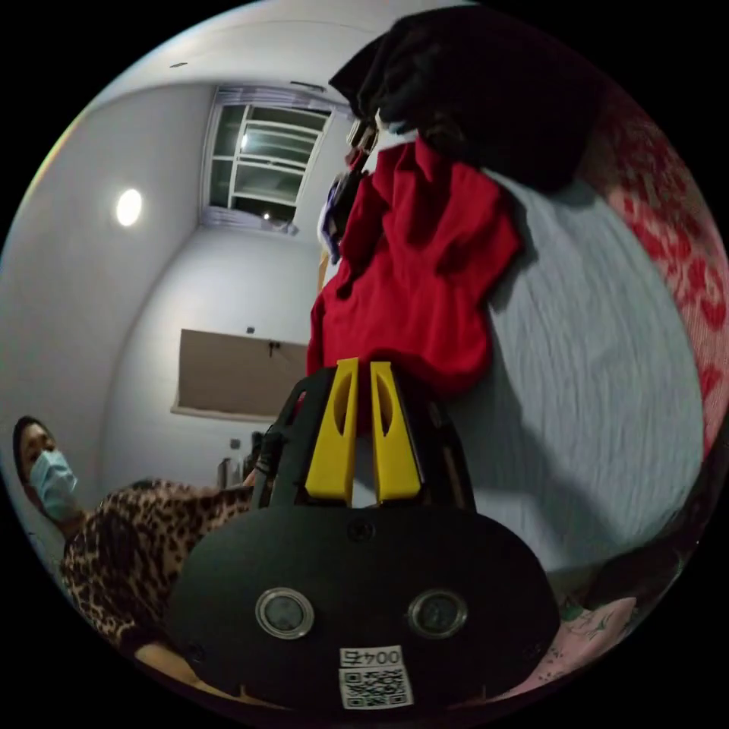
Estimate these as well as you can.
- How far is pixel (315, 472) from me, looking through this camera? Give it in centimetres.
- 6.4 centimetres
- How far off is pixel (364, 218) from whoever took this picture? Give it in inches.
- 15.6 inches
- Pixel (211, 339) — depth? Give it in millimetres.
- 1858 millimetres
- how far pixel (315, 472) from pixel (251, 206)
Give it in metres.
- 4.067 metres
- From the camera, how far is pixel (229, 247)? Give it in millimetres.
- 2662 millimetres
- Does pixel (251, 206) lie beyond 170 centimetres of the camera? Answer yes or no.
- Yes
